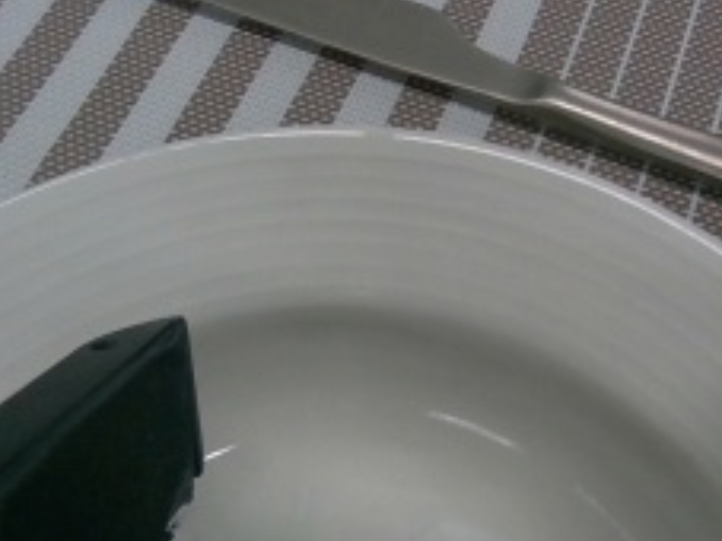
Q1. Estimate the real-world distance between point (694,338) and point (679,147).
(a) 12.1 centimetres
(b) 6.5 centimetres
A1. b

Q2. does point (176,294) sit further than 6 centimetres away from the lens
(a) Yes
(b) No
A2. a

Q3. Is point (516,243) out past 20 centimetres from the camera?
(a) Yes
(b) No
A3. b

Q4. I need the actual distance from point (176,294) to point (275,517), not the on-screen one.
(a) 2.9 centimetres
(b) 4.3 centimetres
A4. b

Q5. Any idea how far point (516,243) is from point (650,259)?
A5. 2.2 centimetres

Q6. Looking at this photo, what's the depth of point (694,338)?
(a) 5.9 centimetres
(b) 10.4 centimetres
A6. b

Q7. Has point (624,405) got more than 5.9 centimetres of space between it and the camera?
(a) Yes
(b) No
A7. a

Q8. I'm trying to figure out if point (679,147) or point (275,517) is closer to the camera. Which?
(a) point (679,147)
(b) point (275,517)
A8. b

